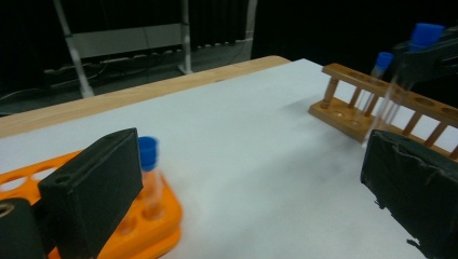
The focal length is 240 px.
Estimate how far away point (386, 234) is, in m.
0.236
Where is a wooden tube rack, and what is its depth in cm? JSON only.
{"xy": [337, 112], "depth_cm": 39.1}
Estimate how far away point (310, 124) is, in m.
0.383
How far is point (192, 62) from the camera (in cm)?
211.8
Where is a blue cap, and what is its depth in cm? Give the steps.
Location: (147, 141)
Endpoints: (147, 136), (147, 171)
Span in pixels = 171 - 136 = 35 px
True span ≈ 2.3 cm
Depth = focal length * true span / span in pixels = 240 * 2.3 / 35 = 15.8 cm
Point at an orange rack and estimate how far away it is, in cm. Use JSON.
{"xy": [151, 236], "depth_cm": 17.7}
